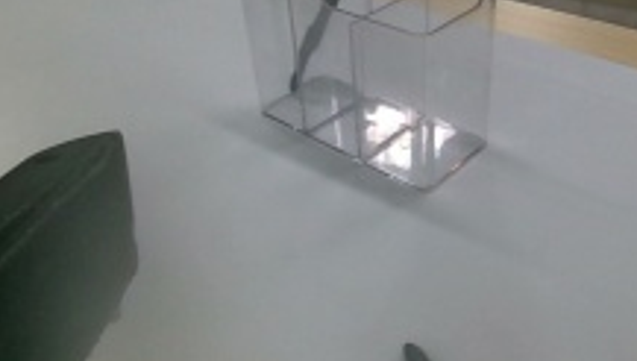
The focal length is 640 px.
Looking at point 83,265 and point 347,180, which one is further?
point 347,180

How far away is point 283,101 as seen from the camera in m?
0.359

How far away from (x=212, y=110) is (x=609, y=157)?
22.9 cm

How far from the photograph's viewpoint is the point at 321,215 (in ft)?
1.009

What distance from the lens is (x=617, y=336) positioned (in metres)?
0.236

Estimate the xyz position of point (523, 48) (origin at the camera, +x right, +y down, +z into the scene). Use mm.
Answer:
(141, -91, 420)

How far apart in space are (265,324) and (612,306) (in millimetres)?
136

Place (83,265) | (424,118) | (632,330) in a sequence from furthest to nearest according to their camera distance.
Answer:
1. (424,118)
2. (632,330)
3. (83,265)

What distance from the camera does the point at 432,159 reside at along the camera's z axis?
305 mm

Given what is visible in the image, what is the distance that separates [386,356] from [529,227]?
0.308ft

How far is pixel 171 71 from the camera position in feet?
1.445

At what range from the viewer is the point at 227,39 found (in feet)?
1.550

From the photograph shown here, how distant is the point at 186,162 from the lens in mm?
353

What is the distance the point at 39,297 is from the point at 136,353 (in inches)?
7.73

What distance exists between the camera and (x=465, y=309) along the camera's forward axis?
10.02 inches

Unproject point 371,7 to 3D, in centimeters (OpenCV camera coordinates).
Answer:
(2.9, -9.5, 34.1)

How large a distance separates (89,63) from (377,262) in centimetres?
28.7

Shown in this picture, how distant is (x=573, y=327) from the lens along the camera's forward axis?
24.2cm

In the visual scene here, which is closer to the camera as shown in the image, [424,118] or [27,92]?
[424,118]

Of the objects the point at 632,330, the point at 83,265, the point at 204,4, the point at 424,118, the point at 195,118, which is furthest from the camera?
the point at 204,4

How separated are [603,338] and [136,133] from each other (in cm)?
27.1

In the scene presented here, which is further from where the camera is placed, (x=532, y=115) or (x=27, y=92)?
(x=27, y=92)

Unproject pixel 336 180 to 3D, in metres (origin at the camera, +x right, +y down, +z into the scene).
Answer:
(0.010, -0.001, 0.328)
